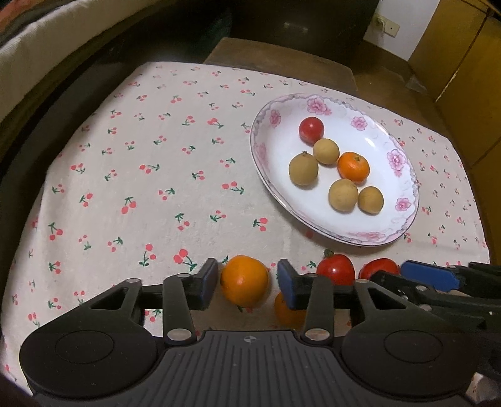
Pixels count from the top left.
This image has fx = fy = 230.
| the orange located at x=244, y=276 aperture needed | 3 centimeters |
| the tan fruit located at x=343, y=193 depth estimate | 19 centimeters |
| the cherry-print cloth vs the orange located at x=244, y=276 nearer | The orange |
